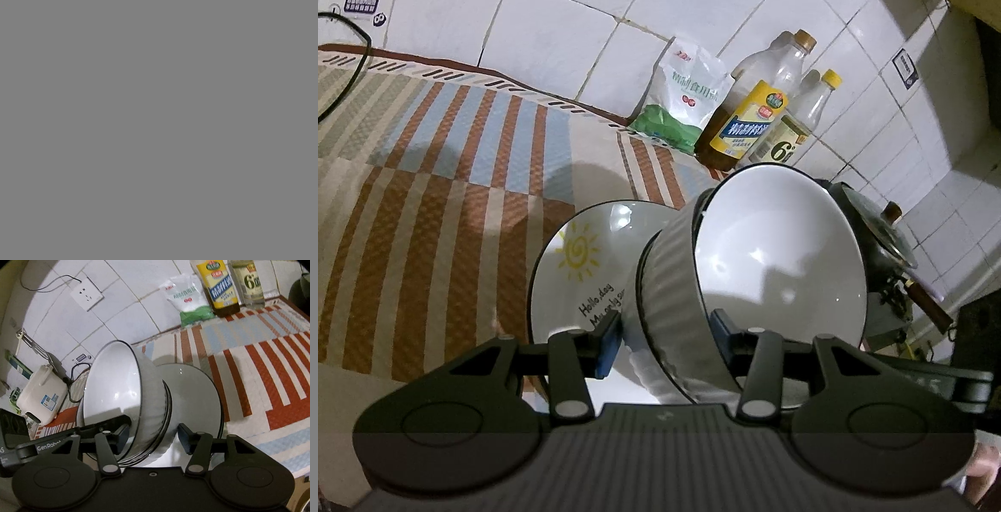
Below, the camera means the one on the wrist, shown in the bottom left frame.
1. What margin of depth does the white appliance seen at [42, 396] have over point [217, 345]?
about 9.0 inches
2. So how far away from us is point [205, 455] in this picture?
about 2.6 inches
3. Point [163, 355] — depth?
about 14.0 inches
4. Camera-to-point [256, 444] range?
about 5.4 inches
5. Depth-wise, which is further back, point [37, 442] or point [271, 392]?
point [271, 392]
